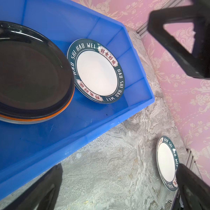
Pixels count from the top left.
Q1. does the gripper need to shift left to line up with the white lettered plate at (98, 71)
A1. Yes

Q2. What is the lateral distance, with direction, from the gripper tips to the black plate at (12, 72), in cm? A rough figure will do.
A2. Something like 16 cm to the left.

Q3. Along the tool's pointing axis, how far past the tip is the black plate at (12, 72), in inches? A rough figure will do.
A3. That'd be 5 in.

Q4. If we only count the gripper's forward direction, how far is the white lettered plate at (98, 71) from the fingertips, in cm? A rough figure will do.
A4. About 28 cm along the axis.

